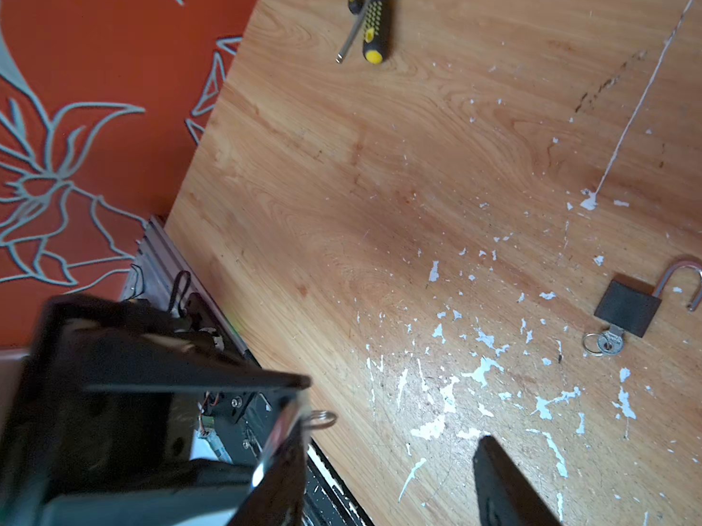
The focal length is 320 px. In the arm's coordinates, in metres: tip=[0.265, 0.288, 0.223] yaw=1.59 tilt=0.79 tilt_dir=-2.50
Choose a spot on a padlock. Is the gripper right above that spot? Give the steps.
Padlock: pixel (626, 307)
Where the gripper would land: (513, 366)
Gap right in the picture ≈ 0.082 m
Gap up in the picture ≈ 0.043 m
Picture right, in the arm's axes = (cos(yaw), sin(yaw)) = (cos(1.59), sin(1.59)) = (-0.019, 1.000)
Picture up, in the arm's axes = (-sin(yaw), cos(yaw)) = (-1.000, -0.019)
Move = gap right × picture right + gap up × picture up = 0.082 × (-0.019, 1.000) + 0.043 × (-1.000, -0.019) = (-0.045, 0.081) m
Goal = tip + move = (0.265, 0.288) + (-0.045, 0.081) = (0.220, 0.369) m
Length of the move = √((-0.045)² + 0.081²) = 0.093 m
Lined up (within 0.02 m)? 0.093 ≥ 0.02, so no
